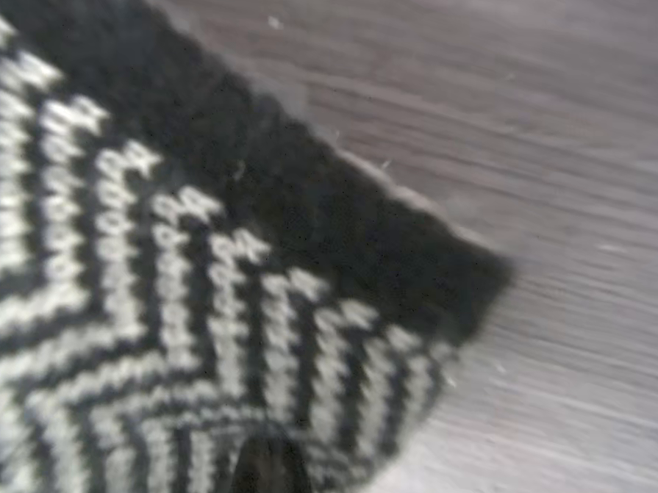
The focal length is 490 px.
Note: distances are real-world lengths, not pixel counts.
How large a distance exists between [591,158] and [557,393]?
0.052 metres

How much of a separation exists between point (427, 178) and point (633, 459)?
8.1 cm

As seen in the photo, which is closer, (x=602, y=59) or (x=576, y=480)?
(x=602, y=59)

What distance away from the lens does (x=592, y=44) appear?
10.0 centimetres

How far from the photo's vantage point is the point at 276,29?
0.097m

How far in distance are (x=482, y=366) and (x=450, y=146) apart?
0.162 ft

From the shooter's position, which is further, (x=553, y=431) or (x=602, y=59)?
(x=553, y=431)

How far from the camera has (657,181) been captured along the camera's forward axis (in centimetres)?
10.9

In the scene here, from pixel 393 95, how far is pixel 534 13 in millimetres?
31

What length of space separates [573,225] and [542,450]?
2.07 inches

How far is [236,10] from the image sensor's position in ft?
0.314

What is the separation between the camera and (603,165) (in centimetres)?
10.8

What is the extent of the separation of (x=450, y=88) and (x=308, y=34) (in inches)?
1.24

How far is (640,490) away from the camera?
13.3 cm

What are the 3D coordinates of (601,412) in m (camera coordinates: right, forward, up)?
(0.062, 0.126, -0.035)

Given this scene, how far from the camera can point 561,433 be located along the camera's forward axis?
128 millimetres

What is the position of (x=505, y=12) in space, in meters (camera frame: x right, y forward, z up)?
(0.035, 0.098, 0.044)

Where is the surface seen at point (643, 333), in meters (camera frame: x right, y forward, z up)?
(0.070, 0.120, -0.017)

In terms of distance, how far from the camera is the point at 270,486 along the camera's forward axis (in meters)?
0.084

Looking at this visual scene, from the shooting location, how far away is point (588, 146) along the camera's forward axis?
0.350 ft
